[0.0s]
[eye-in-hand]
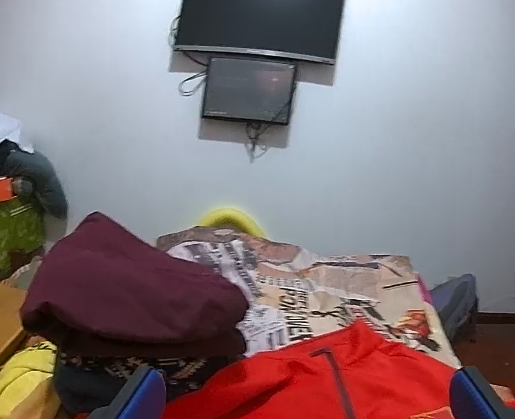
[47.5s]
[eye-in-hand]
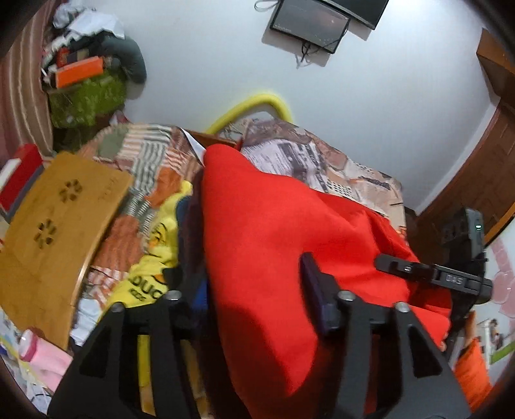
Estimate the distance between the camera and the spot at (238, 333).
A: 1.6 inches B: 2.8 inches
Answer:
B: 2.8 inches
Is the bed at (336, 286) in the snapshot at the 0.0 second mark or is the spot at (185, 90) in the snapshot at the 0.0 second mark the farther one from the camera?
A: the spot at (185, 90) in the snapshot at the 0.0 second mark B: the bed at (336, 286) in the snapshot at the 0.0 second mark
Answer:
A: the spot at (185, 90) in the snapshot at the 0.0 second mark
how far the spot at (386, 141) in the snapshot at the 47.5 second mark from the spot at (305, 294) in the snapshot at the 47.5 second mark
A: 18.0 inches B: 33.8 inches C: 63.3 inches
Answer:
C: 63.3 inches
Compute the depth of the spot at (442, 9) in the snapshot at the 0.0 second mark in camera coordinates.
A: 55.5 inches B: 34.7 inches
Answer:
A: 55.5 inches
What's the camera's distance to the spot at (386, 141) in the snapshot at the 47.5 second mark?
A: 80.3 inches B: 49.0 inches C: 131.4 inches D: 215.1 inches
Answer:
B: 49.0 inches
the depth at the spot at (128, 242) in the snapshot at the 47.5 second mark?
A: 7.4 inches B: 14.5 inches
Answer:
B: 14.5 inches
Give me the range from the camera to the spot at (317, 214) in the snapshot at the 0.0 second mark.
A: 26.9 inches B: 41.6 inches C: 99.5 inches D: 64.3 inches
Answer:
D: 64.3 inches
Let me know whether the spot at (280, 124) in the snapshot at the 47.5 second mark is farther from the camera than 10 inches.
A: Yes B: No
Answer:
A: Yes
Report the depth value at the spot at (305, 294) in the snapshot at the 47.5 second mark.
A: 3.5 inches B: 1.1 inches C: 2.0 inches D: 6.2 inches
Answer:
A: 3.5 inches
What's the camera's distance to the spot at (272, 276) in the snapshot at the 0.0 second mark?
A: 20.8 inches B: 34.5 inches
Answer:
B: 34.5 inches
